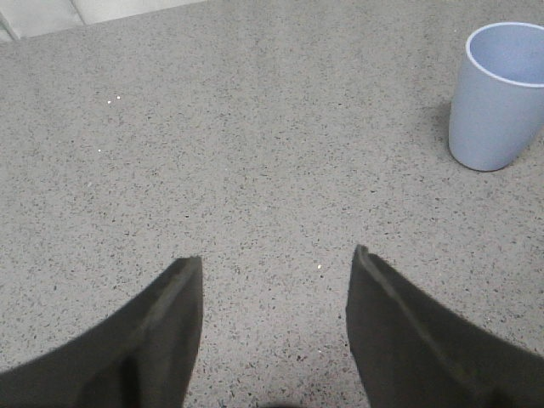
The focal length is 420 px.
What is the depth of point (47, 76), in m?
0.508
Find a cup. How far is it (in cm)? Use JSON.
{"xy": [497, 104], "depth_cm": 30.1}
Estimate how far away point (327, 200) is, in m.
0.363
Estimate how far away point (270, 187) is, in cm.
37.7
